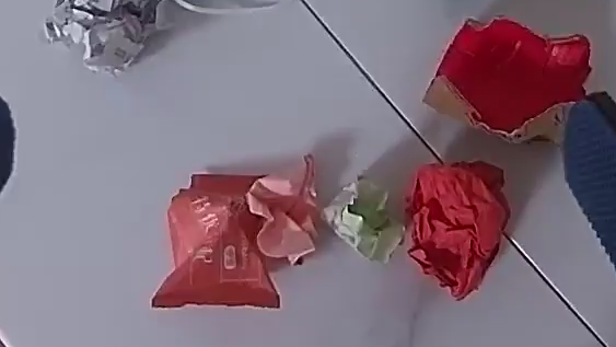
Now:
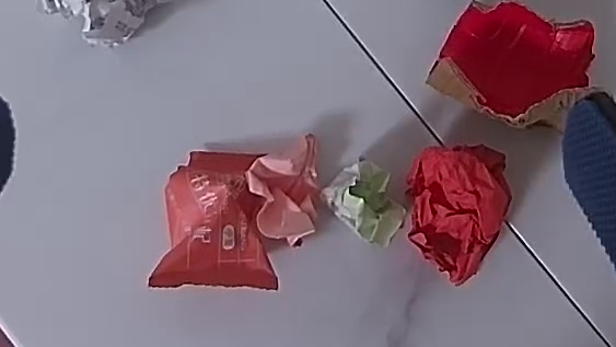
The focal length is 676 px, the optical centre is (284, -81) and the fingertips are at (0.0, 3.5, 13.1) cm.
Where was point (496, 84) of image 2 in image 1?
[492, 101]
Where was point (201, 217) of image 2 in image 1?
[202, 239]
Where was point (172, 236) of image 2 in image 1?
[174, 258]
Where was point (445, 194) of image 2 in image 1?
[443, 210]
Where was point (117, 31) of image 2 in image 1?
[117, 57]
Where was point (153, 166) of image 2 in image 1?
[155, 190]
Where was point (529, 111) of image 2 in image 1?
[524, 126]
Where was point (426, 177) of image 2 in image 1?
[423, 194]
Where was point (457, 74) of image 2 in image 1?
[453, 92]
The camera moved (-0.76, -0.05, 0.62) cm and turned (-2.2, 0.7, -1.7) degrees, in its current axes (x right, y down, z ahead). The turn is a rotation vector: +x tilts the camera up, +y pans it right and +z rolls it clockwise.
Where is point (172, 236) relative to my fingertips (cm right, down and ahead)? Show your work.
Match in image 1: (174, 258)
Lens distortion: too large to triangulate
Estimated depth ≈ 29.6 cm
Right of the camera ≈ -5.4 cm
Down from the camera ≈ 15.3 cm
Offset = (right, down, depth) − fingertips = (-5.4, 15.3, 29.6) − (0.0, 3.5, 13.1) = (-5.4, 11.8, 16.5) cm
Between the fingers? no
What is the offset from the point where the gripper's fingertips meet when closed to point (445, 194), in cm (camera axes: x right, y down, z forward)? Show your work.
Match in image 1: (443, 210)
Lens distortion: noticeable, but triangulation still works here
Without the rotation = (443, 210) rotated by (2.2, -0.7, 1.7) degrees = (424, 183)
Disparity in x = 424 − 445 = -21 px
Pixels from centre = 424 − 284 = 140 px
Depth = (focal length × move right − pixels from centre × move ahead) / disparity = (676 × (-0.76) − 140 × 0.62) / (-21) = (-513.76 − 86.8) / (-21) = -600.56 / (-21) = 28.6 cm
Right of the camera ≈ 7.4 cm
Down from the camera ≈ 12.6 cm
Offset = (right, down, depth) − fingertips = (7.4, 12.6, 28.6) − (0.0, 3.5, 13.1) = (7.4, 9.1, 15.5) cm
Between the fingers? no
